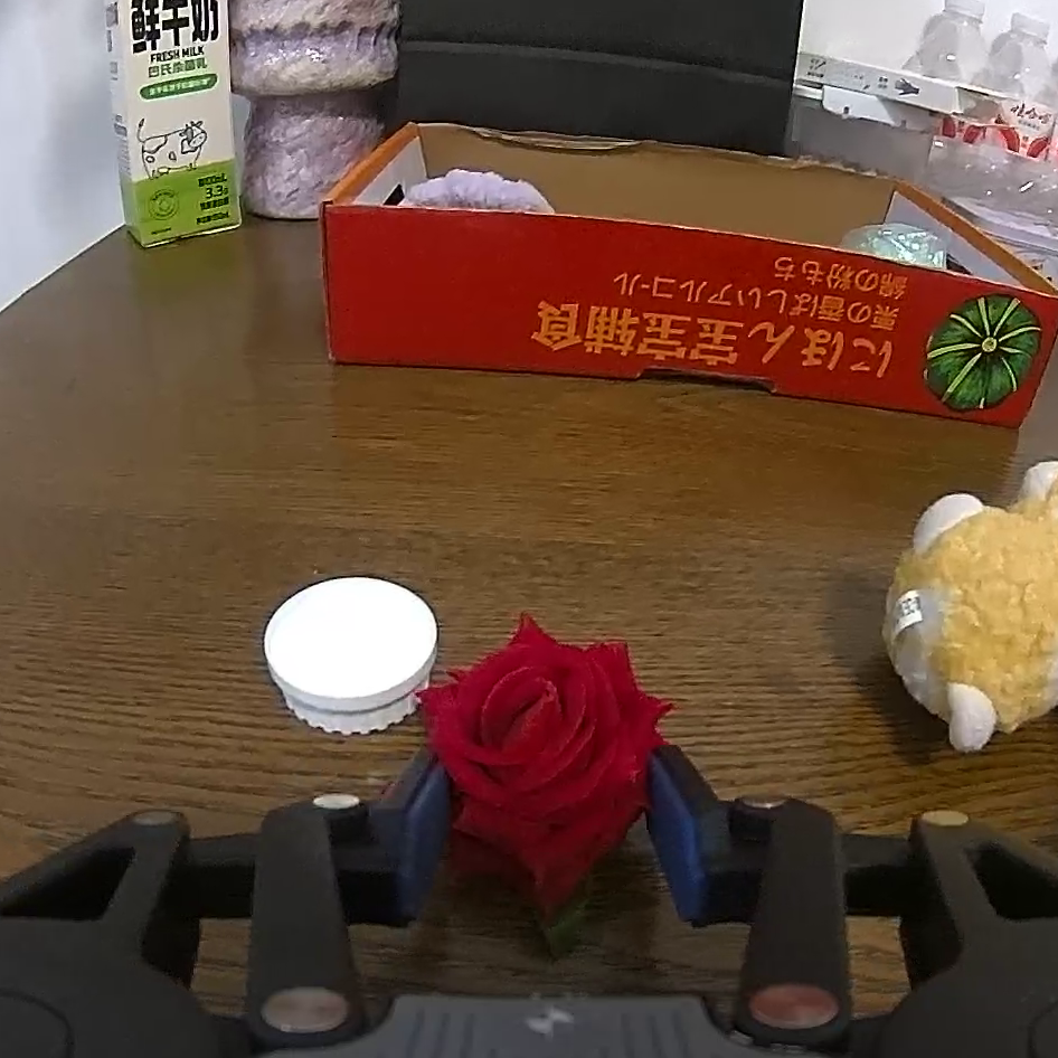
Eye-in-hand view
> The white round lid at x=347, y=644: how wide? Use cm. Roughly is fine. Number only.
4
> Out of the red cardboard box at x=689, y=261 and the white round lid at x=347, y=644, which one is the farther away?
red cardboard box
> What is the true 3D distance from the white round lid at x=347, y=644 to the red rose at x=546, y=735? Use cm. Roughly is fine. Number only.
6
